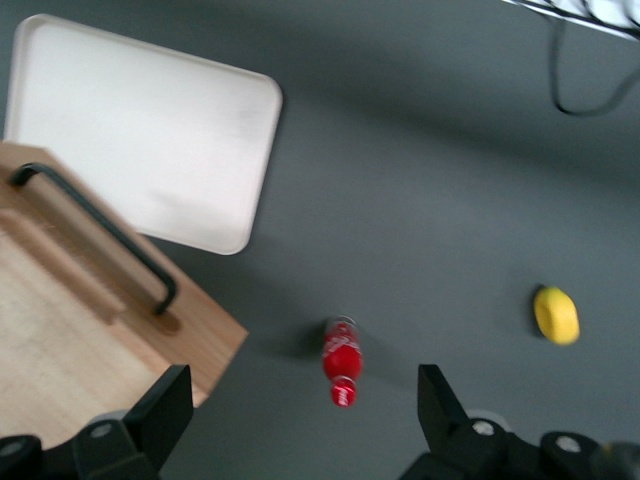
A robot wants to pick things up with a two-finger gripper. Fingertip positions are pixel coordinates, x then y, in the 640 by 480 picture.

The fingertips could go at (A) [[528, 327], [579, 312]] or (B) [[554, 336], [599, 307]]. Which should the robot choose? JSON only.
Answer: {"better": "A", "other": "finger_hits_object"}

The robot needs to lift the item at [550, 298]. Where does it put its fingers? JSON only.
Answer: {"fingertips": [[529, 317], [578, 312]]}

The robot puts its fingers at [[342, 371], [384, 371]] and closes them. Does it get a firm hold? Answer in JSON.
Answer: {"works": false, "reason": "finger_hits_object"}

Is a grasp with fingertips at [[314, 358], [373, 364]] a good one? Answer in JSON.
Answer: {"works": false, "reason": "misses"}

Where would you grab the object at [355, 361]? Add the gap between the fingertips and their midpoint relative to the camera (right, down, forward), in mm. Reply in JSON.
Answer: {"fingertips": [[321, 379], [363, 379]], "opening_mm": 50, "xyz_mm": [20, 165, 456]}

